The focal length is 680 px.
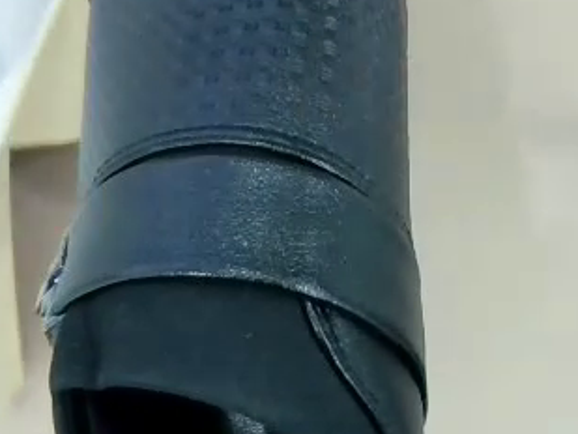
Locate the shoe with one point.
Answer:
[247, 180]

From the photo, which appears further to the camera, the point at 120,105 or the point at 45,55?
the point at 45,55

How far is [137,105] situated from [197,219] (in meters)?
0.03

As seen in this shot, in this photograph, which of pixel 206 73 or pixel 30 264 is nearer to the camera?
pixel 206 73

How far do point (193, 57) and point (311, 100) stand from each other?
0.02 m

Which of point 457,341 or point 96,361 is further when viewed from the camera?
point 457,341

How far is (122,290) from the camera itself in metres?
0.10

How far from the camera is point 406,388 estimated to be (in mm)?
105

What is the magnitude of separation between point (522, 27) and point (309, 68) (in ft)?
0.93

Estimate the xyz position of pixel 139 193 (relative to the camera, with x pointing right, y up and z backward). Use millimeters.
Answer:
(-23, 4, -103)

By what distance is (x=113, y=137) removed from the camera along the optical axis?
11.4cm

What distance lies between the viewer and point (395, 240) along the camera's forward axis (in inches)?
4.36

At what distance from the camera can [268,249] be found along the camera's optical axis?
9.7cm

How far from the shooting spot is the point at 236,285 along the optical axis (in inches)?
3.72

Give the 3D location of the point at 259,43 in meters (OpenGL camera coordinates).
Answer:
(-0.005, 0.029, -0.111)

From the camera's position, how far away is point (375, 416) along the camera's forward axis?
9.6cm

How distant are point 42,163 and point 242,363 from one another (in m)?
0.35

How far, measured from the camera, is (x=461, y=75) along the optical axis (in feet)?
1.19
